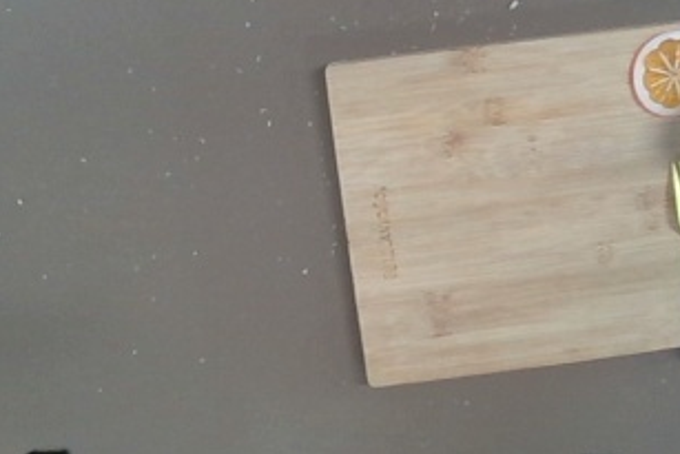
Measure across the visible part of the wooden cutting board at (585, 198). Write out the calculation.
Physical size ≈ 23.5 cm
Edge pixels: (565, 35), (604, 354)
Size in pixels = √((604 - 565)² + (354 - 35)²) = 321 px
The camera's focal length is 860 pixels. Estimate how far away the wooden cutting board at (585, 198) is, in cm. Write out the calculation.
Distance from the camera = focal length × physical size / size in pixels = 860 × 23.5 / 321 = 63.0 cm
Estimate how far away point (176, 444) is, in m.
0.65
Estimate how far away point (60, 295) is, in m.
0.62
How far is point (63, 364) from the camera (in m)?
0.63
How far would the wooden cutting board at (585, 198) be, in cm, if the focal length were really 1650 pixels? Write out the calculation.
Distance from the camera = focal length × physical size / size in pixels = 1650 × 23.5 / 321 = 120.8 cm
